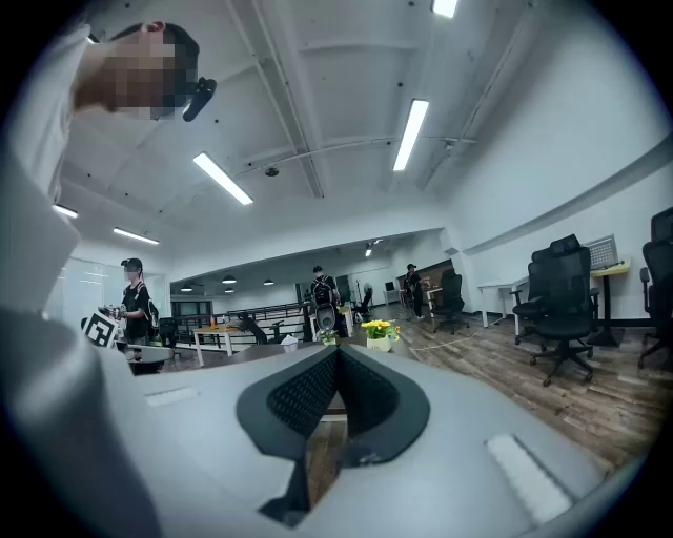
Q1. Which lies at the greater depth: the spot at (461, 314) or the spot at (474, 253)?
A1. the spot at (461, 314)

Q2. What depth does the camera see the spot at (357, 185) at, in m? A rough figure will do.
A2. about 3.4 metres

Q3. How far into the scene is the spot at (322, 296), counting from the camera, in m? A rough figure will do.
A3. about 2.6 metres

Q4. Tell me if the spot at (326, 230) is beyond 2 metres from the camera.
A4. yes

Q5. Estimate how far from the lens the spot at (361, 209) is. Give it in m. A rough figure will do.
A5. about 3.4 metres

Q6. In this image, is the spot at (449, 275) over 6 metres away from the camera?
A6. no

